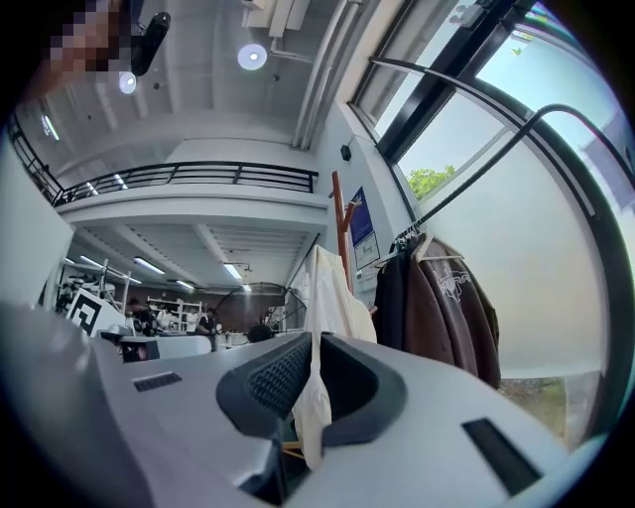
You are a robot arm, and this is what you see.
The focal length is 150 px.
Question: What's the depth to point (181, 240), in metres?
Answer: Maybe 2.567 m.

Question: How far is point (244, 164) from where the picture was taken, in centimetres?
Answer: About 233.1 cm.

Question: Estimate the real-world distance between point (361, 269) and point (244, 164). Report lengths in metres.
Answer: About 2.745 m.

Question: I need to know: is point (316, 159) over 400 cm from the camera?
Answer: no

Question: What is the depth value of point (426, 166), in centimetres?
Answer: The camera is 94.0 cm from point (426, 166).

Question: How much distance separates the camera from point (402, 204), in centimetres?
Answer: The depth is 103.3 cm.

